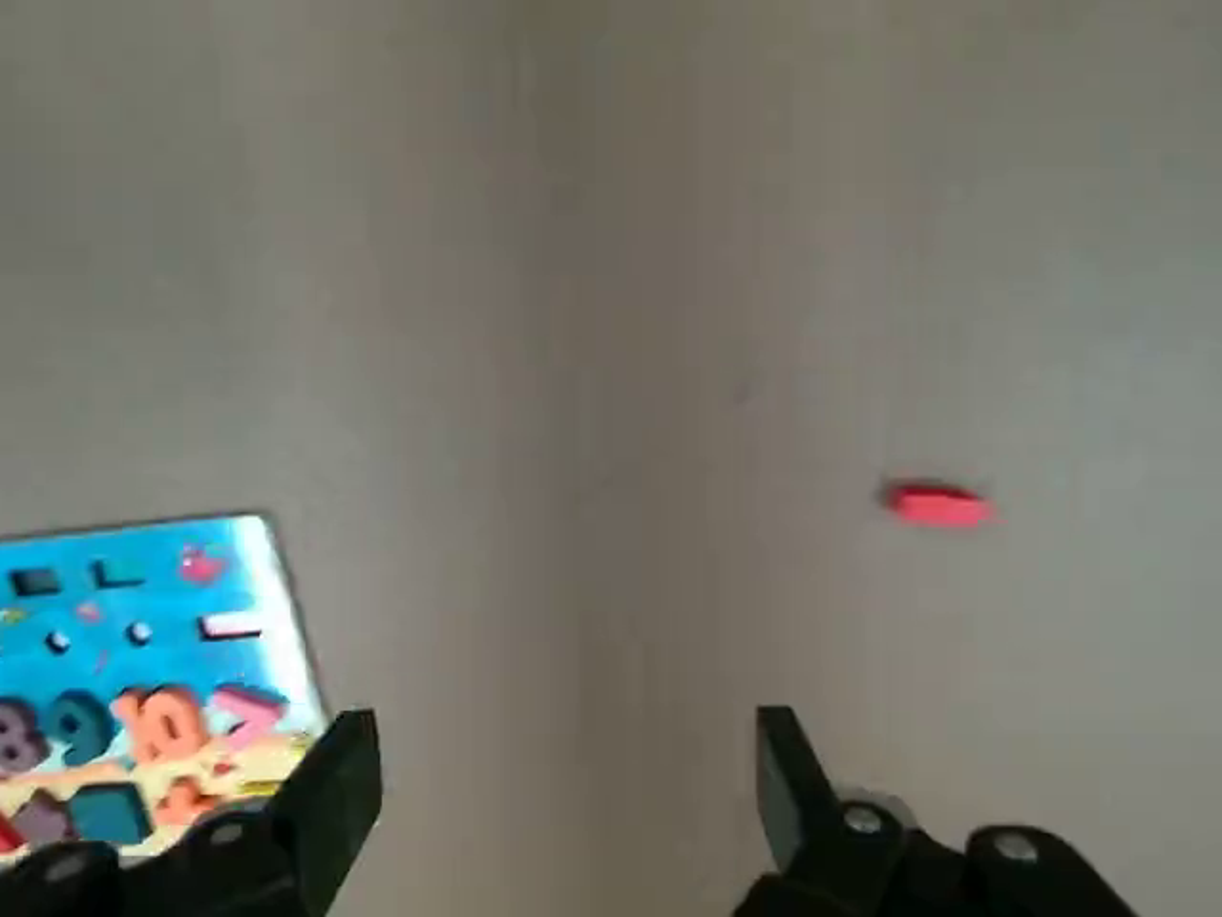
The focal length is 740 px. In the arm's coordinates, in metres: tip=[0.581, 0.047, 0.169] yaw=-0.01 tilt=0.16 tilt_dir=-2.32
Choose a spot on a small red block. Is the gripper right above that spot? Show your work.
Small red block: pixel (923, 505)
Going straight down, the gripper lands at: (638, 497)
Gap right in the picture ≈ 0.115 m
Gap up in the picture ≈ 0.003 m
Picture right, in the arm's axes = (cos(yaw), sin(yaw)) = (cos(-0.01), sin(-0.01)) = (1.000, -0.010)
Picture up, in the arm's axes = (-sin(yaw), cos(yaw)) = (0.010, 1.000)
Move = gap right × picture right + gap up × picture up = 0.115 × (1.000, -0.010) + 0.003 × (0.010, 1.000) = (0.115, 0.002) m
Goal = tip + move = (0.581, 0.047) + (0.115, 0.002) = (0.696, 0.049) m
Distance to move = √(0.115² + 0.002²) = 0.115 m
Lined up (within 0.02 m)? 0.115 ≥ 0.02, so no
